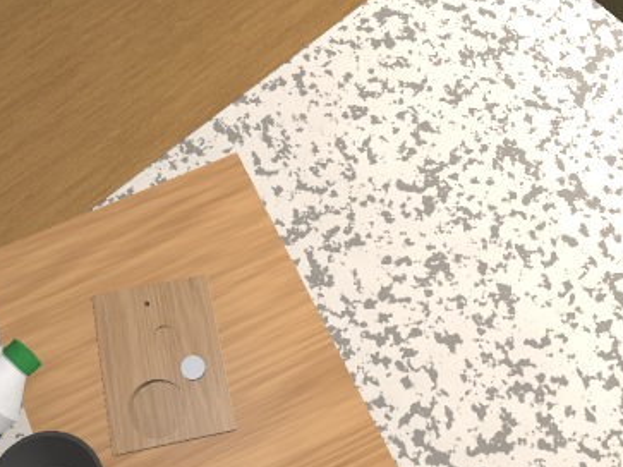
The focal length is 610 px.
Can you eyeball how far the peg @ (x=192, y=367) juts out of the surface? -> About 10 mm
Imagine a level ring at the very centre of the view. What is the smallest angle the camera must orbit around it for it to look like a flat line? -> About 68°
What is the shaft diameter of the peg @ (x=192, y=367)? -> About 20 mm
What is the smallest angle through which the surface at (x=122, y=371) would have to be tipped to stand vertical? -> About 90°
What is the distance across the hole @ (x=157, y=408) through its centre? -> About 48 mm
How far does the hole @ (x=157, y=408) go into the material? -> About 16 mm
